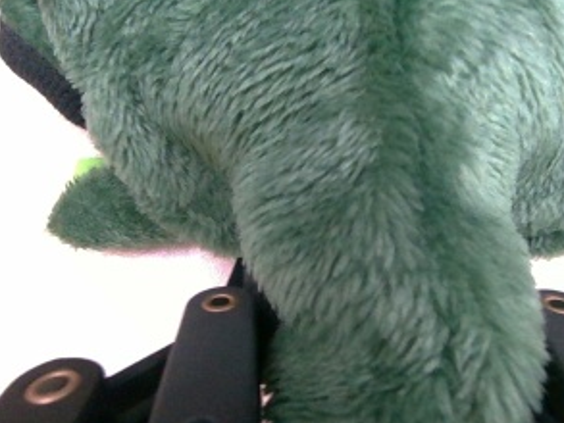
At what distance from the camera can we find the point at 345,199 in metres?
0.065

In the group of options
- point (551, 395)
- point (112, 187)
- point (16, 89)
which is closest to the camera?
point (551, 395)

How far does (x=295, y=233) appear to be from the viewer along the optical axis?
0.068 meters

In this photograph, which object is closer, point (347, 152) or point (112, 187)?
point (347, 152)

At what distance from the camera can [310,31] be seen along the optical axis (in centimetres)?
6.9

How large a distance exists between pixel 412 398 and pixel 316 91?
0.162ft

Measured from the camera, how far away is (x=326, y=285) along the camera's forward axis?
6.4 cm

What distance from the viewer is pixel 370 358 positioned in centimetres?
6.0

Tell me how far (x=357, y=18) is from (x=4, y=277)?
0.111 meters

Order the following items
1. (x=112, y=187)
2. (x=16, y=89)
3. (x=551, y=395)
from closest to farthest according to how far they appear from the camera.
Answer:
(x=551, y=395)
(x=112, y=187)
(x=16, y=89)

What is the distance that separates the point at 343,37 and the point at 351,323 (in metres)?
0.046

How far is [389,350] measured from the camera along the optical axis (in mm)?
59

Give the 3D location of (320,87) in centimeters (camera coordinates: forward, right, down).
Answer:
(6.9, 0.6, -2.1)

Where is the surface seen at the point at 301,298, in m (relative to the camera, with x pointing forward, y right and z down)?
(0.066, 0.003, 0.014)

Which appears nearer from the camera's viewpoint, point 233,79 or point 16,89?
point 233,79

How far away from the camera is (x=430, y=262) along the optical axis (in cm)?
6.0

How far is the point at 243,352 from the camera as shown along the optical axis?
66 millimetres

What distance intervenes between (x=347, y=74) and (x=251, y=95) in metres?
0.017

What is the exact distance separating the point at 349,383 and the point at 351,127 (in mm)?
39

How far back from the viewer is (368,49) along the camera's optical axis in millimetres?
67

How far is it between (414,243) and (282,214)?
22mm

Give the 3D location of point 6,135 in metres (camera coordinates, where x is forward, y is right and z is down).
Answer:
(0.127, -0.078, -0.022)

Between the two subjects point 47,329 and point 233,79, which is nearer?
point 233,79
